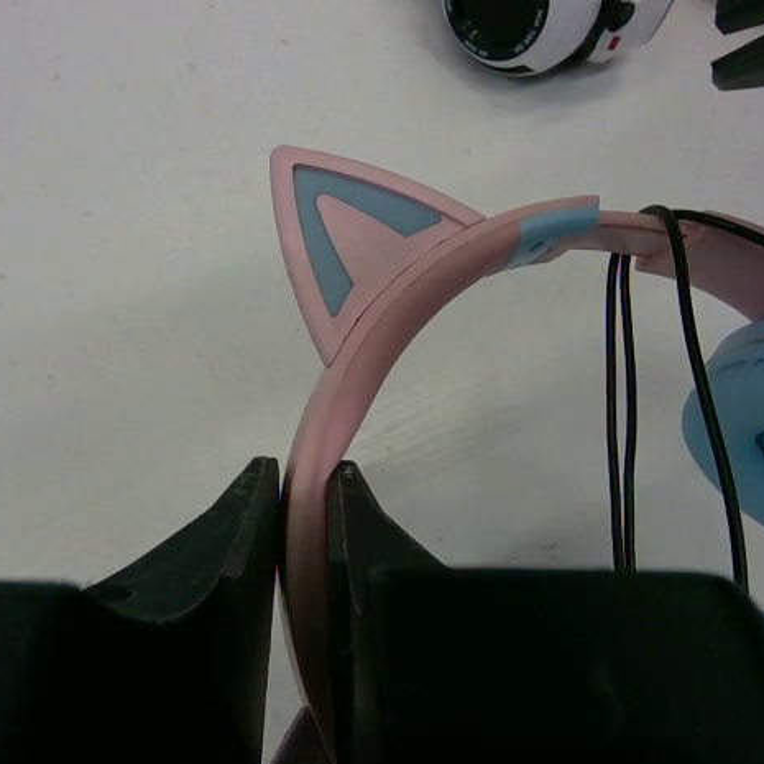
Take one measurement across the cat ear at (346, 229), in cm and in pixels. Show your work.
Physical size ≈ 4.0 cm
Edge pixels: (273, 151), (393, 278)
Size in the image = √((393 - 273)² + (278 - 151)²) = 175 px
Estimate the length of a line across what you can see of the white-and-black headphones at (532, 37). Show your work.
Physical size ≈ 11.4 cm
Edge pixels: (457, 37), (651, 37)
Size in the image = 651 - 457 = 194 px
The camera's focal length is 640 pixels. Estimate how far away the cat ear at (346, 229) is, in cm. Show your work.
Distance from the camera = focal length · physical size / size in the image = 640 · 4.0 / 175 = 14.6 cm
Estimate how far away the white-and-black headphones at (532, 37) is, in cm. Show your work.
Distance from the camera = focal length · physical size / size in the image = 640 · 11.4 / 194 = 37.6 cm
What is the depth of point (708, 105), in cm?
41.8
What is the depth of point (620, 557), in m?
0.30
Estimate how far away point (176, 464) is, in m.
0.29
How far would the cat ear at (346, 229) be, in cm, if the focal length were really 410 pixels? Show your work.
Distance from the camera = focal length · physical size / size in the image = 410 · 4.0 / 175 = 9.4 cm
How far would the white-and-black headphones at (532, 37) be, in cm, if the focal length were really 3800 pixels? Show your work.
Distance from the camera = focal length · physical size / size in the image = 3800 · 11.4 / 194 = 223.3 cm
